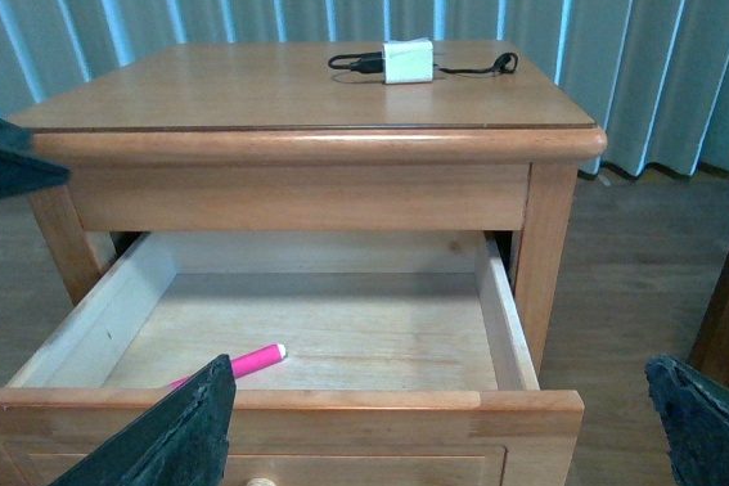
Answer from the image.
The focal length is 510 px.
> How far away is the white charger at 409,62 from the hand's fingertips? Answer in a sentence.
From the fingertips, the distance to the white charger at 409,62 comes to 17.3in.
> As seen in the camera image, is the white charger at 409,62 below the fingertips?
No.
